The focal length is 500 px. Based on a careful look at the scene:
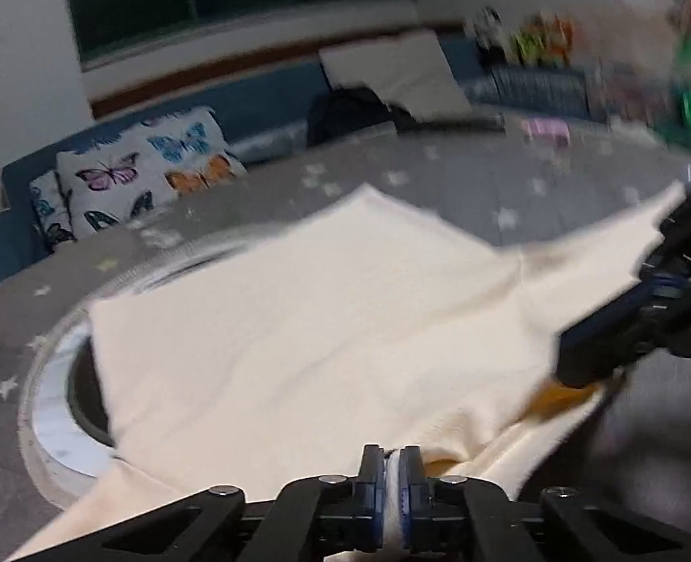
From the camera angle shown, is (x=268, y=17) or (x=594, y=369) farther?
(x=268, y=17)

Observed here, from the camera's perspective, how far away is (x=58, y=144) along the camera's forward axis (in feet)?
5.239

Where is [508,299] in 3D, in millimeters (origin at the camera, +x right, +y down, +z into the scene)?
(98, 10, 291)

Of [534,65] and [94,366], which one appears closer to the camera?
[94,366]

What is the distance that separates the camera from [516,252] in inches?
13.49

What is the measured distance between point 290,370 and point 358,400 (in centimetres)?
5.1

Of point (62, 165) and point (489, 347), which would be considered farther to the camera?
point (62, 165)

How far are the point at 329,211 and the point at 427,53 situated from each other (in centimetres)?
198.8

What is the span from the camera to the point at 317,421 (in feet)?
0.781

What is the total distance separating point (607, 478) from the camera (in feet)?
0.588

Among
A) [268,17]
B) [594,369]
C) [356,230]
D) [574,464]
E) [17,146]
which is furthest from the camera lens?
[268,17]

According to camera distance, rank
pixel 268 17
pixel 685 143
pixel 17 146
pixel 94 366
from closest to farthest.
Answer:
1. pixel 94 366
2. pixel 685 143
3. pixel 17 146
4. pixel 268 17

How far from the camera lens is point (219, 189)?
62.7cm

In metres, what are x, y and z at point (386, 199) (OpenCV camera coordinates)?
(0.036, -0.075, 0.452)

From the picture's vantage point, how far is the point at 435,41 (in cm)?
217.0

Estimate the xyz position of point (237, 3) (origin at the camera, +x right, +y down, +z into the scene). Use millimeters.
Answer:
(-641, -1595, 2506)

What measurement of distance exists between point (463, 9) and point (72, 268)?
9.093 feet

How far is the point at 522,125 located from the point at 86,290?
0.619m

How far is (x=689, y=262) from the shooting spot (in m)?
0.150

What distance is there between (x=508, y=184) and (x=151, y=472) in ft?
1.364

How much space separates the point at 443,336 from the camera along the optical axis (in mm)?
274

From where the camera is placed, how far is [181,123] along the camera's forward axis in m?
1.643

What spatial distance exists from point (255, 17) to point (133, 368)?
101.61 inches
